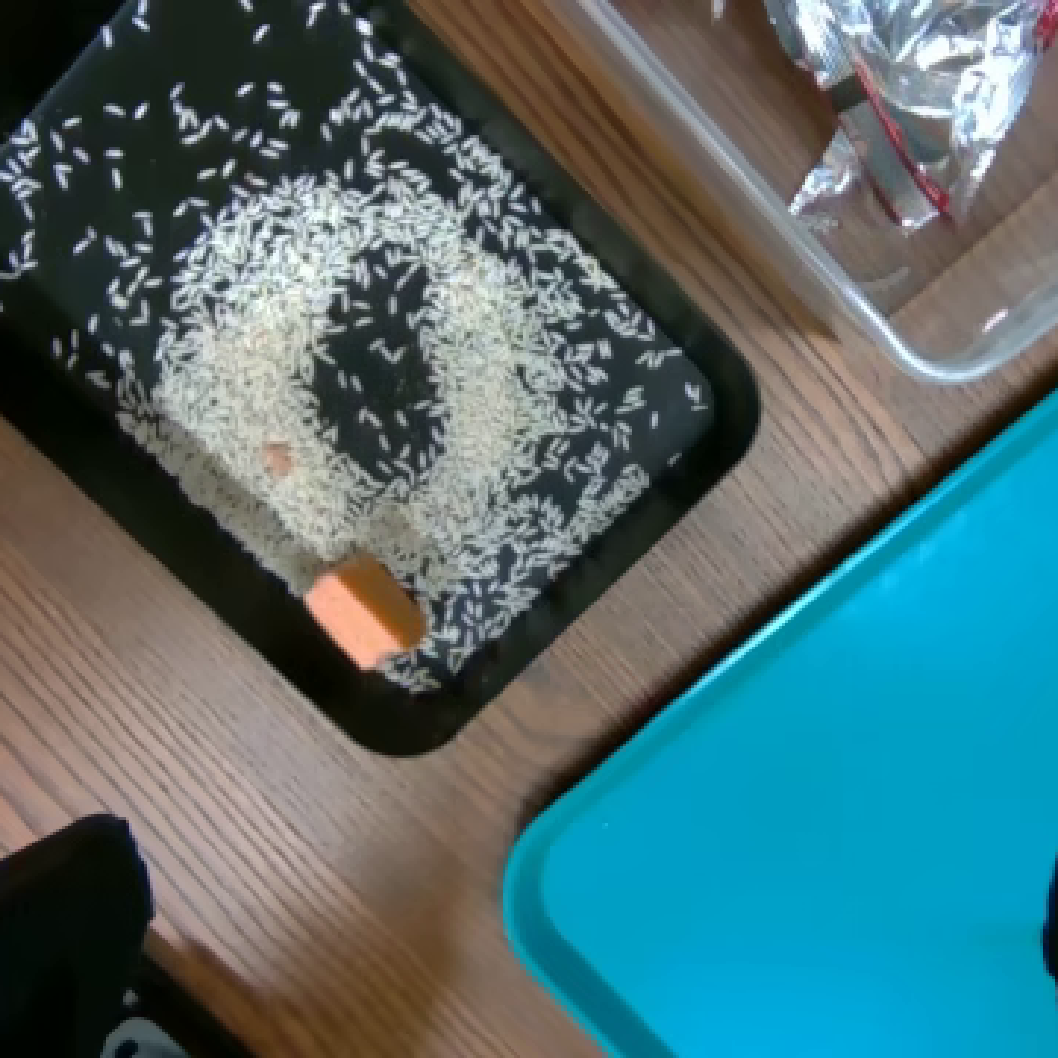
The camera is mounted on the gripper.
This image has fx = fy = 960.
Is the width of the orange cube located at (365,612) above 1 in? Answer yes or no. yes
How much distance separates the camera from the black tray located at (13,45)? 12.1 in
Estimate how far from the lens the orange cube located at (365,612) is. 12.7 in
